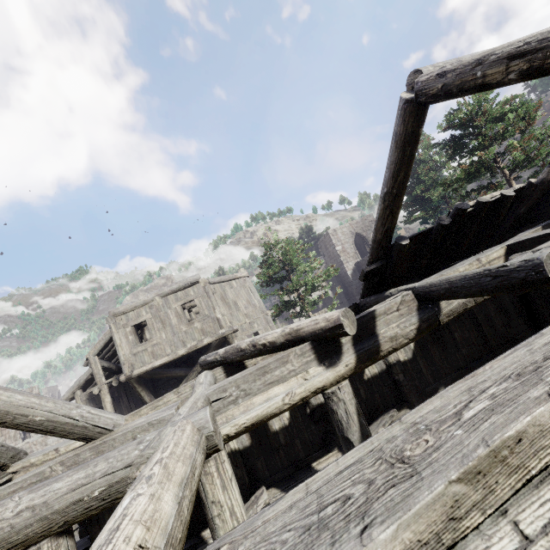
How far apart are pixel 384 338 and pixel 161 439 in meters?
3.91

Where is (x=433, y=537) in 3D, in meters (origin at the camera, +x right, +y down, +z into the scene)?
(0.41, 0.68, 0.71)

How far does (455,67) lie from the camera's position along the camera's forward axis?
3.47 m

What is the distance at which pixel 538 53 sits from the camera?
8.82 feet

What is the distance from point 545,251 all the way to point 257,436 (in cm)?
658

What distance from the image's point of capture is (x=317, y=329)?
4.64 metres

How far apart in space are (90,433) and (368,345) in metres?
4.59

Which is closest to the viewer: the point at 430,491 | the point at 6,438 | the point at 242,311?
the point at 430,491

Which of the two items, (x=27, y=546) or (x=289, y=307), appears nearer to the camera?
(x=27, y=546)

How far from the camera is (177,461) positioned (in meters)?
1.92

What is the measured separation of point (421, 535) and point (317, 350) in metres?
4.15

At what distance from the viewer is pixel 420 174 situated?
21.1m

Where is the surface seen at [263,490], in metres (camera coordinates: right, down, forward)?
(-0.25, 4.73, 6.04)

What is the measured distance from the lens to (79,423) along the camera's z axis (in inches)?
158

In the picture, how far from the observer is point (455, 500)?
745 mm

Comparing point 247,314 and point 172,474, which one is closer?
point 172,474

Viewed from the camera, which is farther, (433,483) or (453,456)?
(453,456)

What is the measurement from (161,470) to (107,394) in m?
15.3

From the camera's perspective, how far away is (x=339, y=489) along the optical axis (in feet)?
2.97

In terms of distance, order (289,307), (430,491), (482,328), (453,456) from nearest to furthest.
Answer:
(430,491), (453,456), (482,328), (289,307)

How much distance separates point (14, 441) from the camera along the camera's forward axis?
928 inches

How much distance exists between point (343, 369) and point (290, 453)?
140 inches

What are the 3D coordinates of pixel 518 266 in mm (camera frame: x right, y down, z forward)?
(3063, -103, 3457)
